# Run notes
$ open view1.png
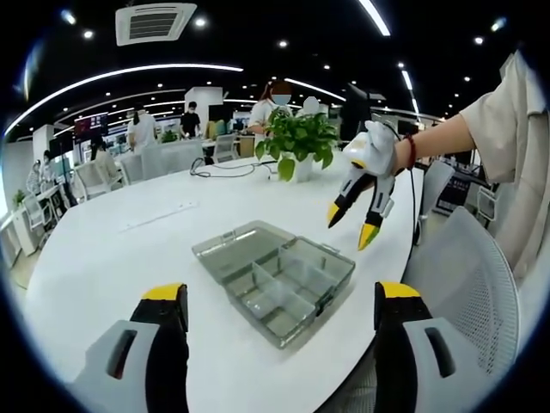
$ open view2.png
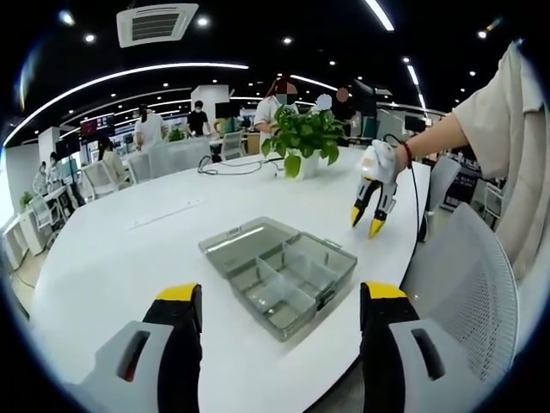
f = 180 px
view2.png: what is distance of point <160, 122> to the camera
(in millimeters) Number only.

1782

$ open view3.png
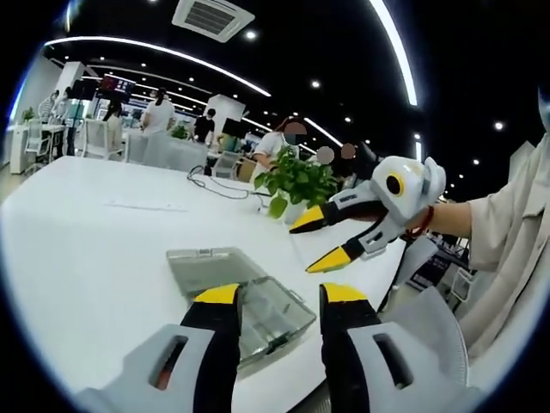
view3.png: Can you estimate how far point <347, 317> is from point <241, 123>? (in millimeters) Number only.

4170

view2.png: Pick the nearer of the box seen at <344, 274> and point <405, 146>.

box seen at <344, 274>

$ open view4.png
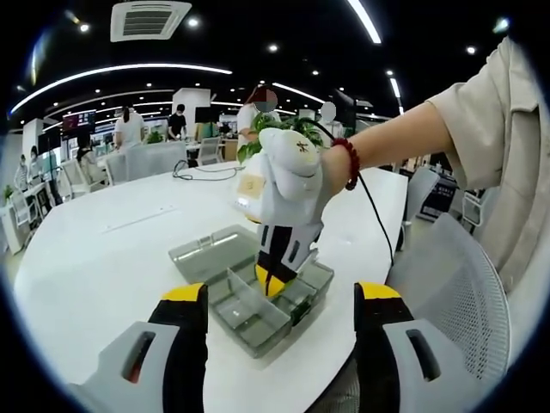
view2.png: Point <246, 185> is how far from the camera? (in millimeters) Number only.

698

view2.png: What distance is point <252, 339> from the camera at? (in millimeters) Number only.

179

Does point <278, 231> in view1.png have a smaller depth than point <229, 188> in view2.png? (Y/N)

Y

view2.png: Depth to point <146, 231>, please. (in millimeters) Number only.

392

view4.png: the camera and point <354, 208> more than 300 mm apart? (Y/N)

Y

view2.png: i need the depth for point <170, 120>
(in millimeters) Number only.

4766

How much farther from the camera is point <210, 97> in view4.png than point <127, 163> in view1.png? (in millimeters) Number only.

3551

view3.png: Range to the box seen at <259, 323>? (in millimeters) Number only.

240

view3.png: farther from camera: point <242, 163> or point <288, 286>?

point <242, 163>

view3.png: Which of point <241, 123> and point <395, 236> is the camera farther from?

point <241, 123>

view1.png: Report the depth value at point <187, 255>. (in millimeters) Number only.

320

